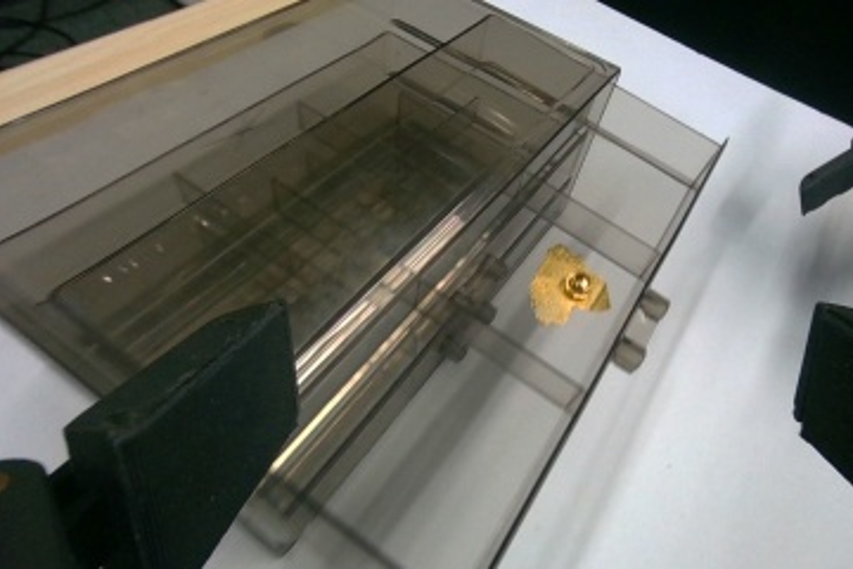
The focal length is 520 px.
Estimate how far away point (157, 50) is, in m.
0.353
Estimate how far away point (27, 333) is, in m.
0.123
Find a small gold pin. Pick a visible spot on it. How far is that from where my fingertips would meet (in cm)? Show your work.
Where the fingertips would meet: pixel (543, 318), depth: about 11.4 cm
Small gold pin: pixel (567, 288), depth: about 19.8 cm
Forward = object depth - fingertip depth = 19.8 - 11.4 = 8.4 cm
Right of the fingertips: about 1.6 cm
Down from the fingertips: about -0.6 cm
Straight-line distance = sqrt(forward^2 + right^2 + down^2) = sqrt(8.4^2 + 1.6^2 + (-0.6)^2) = 8.6 cm
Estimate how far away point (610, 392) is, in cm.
26.6
